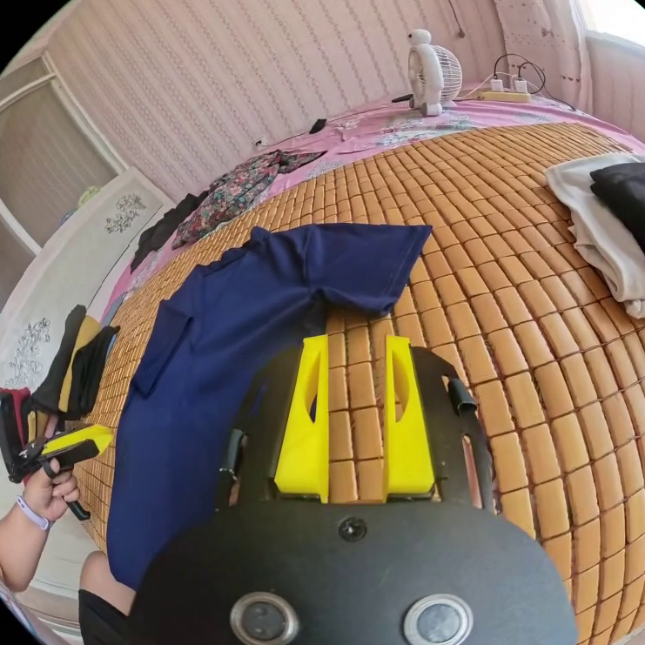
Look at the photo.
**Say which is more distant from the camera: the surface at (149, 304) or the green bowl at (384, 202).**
This image doesn't seem to have a green bowl in it.

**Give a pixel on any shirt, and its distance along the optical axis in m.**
(223, 329), 0.329 meters

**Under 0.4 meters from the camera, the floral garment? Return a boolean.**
false

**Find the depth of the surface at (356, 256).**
Depth: 0.281 meters.

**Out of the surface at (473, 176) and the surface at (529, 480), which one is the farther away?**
The surface at (473, 176) is more distant.

